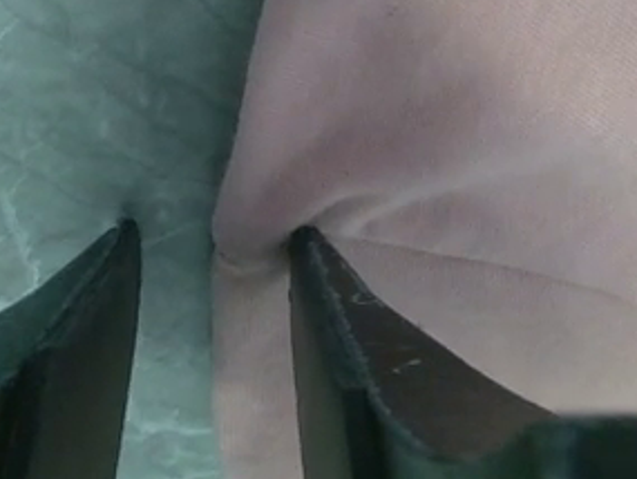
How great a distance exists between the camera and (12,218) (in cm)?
14.4

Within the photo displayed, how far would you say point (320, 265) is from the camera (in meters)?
0.12

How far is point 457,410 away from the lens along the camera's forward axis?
78 millimetres

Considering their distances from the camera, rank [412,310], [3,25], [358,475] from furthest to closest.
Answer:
[412,310], [3,25], [358,475]

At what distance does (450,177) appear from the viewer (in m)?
0.15

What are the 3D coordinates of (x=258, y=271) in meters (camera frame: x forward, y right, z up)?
(0.156, -0.011, -0.005)

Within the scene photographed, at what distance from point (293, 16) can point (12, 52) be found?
42 millimetres

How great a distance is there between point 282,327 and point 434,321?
0.094ft

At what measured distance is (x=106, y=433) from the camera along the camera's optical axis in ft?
0.40

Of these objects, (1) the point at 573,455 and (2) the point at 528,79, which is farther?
(2) the point at 528,79

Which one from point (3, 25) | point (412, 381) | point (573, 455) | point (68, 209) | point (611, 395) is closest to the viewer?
point (573, 455)

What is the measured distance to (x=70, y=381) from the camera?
0.10m

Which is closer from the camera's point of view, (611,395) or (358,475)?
(358,475)

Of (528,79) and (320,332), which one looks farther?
(528,79)

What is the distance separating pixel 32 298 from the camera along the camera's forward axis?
105 mm

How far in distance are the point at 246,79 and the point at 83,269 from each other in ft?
0.12

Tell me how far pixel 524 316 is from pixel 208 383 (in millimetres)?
62

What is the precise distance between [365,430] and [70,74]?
0.08m

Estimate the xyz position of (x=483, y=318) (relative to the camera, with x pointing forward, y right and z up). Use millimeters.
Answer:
(172, 31, -15)

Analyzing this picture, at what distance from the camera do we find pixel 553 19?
13.1 cm

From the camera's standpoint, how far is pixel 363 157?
0.465 ft

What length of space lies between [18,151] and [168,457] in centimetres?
8.2

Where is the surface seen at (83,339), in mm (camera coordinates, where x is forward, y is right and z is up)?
(104, -28, -12)
